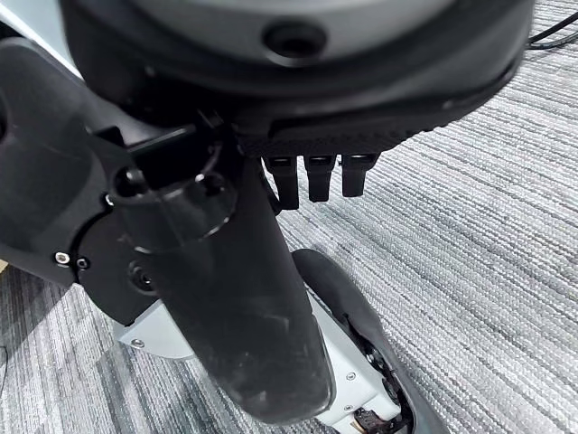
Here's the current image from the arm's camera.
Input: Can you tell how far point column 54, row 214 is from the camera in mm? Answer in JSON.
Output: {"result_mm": 76}
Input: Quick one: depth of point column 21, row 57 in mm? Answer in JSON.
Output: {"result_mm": 61}
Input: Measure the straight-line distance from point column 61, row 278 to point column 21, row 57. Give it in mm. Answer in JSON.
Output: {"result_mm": 61}
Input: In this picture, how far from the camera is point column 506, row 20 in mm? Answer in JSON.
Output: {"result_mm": 42}
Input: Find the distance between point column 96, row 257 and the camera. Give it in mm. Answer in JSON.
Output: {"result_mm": 85}
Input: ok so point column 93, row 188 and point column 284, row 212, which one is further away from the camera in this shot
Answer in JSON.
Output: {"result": "point column 284, row 212"}
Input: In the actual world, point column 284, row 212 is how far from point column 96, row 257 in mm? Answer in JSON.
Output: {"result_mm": 230}
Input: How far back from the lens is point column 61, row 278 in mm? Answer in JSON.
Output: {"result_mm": 86}
